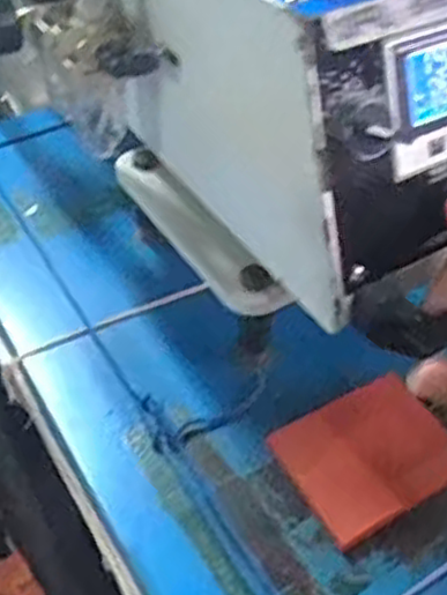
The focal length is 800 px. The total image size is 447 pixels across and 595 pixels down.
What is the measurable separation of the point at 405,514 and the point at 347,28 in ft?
0.85

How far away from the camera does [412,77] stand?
0.37m

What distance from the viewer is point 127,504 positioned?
46.4 cm

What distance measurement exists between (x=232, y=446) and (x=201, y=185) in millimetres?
156

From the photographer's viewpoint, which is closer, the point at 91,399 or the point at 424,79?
the point at 424,79

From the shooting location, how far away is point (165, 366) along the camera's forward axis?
20.91 inches

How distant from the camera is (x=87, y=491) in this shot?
0.48m

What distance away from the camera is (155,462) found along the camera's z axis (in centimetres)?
47.9

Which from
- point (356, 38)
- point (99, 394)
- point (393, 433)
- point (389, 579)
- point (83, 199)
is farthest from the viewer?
point (83, 199)

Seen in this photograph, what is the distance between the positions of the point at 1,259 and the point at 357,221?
0.31m

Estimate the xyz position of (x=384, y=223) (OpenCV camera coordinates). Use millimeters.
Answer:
(83, -38, 411)

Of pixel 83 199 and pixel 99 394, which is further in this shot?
pixel 83 199

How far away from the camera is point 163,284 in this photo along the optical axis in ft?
1.93

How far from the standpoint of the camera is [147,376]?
526 millimetres

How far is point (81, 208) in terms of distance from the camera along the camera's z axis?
660mm

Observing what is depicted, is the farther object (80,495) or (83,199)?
(83,199)

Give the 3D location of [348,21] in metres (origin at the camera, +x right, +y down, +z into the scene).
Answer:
(0.055, -0.121, 0.339)

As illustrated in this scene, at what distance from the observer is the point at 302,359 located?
522 millimetres

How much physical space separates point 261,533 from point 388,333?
0.13 meters

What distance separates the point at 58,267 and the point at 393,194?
29.4cm

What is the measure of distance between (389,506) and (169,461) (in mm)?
126

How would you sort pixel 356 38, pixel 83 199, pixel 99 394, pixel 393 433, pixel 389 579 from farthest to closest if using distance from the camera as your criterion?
1. pixel 83 199
2. pixel 99 394
3. pixel 393 433
4. pixel 389 579
5. pixel 356 38

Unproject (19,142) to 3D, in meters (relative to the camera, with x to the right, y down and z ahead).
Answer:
(-0.184, -0.142, 0.741)
